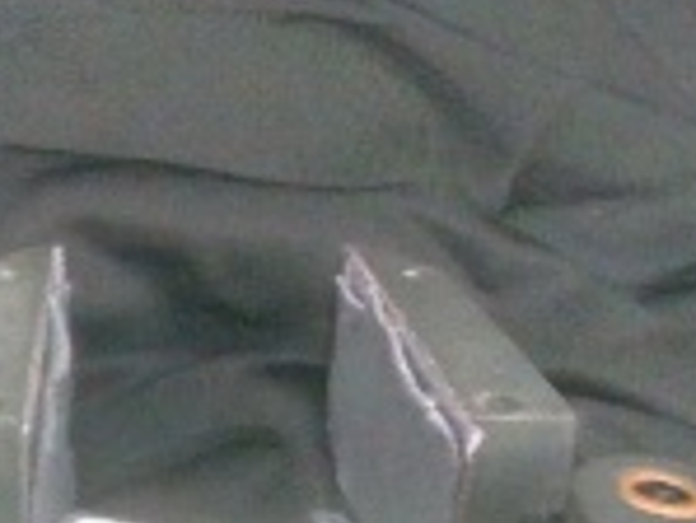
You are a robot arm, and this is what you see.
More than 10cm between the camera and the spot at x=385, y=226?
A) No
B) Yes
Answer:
B)
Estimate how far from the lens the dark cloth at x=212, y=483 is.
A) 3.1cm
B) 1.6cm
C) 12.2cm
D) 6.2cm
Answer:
C)
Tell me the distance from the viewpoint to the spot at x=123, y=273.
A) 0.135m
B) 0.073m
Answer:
A)
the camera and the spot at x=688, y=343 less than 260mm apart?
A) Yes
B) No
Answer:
A)
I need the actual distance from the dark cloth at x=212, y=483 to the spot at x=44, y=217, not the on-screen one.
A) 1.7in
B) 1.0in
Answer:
A)
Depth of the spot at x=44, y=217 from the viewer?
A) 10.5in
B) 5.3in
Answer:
B)
